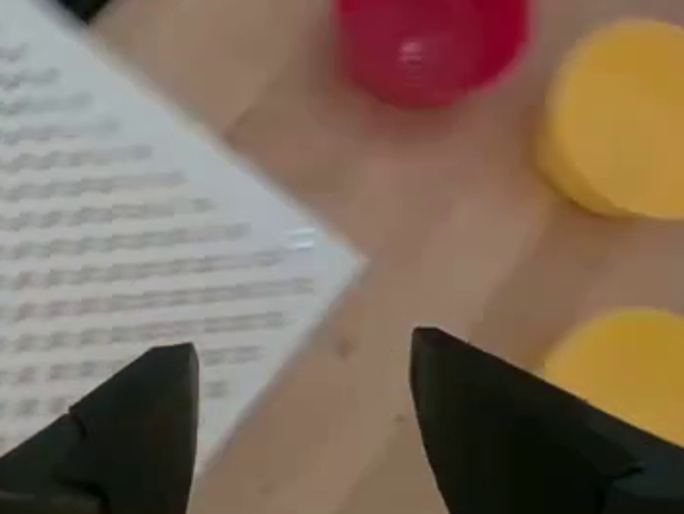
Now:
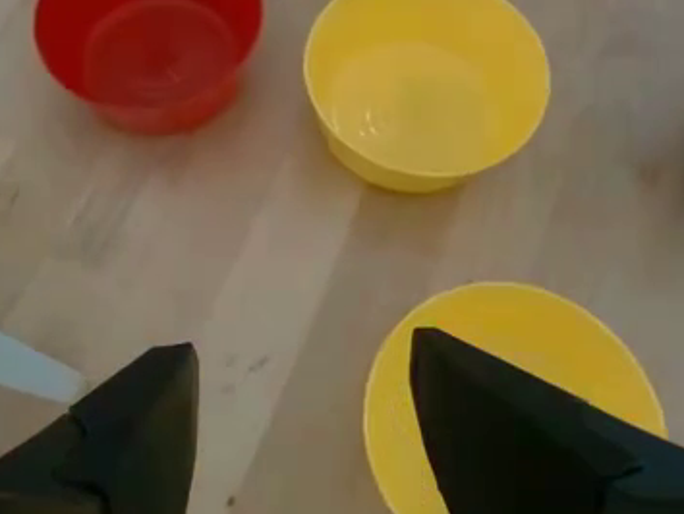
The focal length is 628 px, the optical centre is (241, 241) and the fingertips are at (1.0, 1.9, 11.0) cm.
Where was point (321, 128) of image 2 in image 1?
[544, 143]
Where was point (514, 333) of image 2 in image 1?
[659, 358]
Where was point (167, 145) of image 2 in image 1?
[398, 118]
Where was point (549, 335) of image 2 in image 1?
out of view
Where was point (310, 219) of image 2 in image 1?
[505, 215]
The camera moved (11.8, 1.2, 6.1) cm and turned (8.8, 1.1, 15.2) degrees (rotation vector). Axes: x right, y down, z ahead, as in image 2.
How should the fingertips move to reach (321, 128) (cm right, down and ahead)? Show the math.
Same point in image 1: (544, 143)
Lens distortion: small
With the camera's turn undone = (544, 143) rotated by (-8.8, -1.1, -15.2) degrees = (501, 168)
Shift in x = 501 - 321 = 180 px
Pixels from centre = 501 - 241 = 260 px
Depth = (focal length * move right - pixels from centre * move ahead) / shift = (628 * 11.8 - 260 * 6.1) / 180 = (7410.4 - 1586) / 180 = 5824.4 / 180 = 32.4 cm
Right of the camera = (x - centre x) * depth / focal length = (321 - 241) * 32.4 / 628 = 4.1 cm
Down from the camera = (y - centre y) * depth / focal length = (128 - 241) * 32.4 / 628 = -5.8 cm
Offset = (right, down, depth) - fingertips = (4.1, -5.8, 32.4) - (1.0, 1.9, 11.0) = (3.1, -7.7, 21.4) cm
Between the fingers? no
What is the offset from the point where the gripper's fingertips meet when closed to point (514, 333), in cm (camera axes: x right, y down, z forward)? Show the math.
Same point in image 1: (659, 358)
Lens distortion: small
With the camera's turn undone = (659, 358) rotated by (-8.8, -1.1, -15.2) degrees = (682, 342)
Shift in x = 682 - 514 = 168 px
Pixels from centre = 682 - 241 = 441 px
Depth = (focal length * move right - pixels from centre * move ahead) / shift = (628 * 11.8 - 441 * 6.1) / 168 = (7410.4 - 2690.1) / 168 = 4720.3 / 168 = 28.1 cm
Right of the camera ≈ 12.4 cm
Down from the camera ≈ 4.1 cm
Offset = (right, down, depth) - fingertips = (12.4, 4.1, 28.1) - (1.0, 1.9, 11.0) = (11.4, 2.2, 17.1) cm
Between the fingers? no
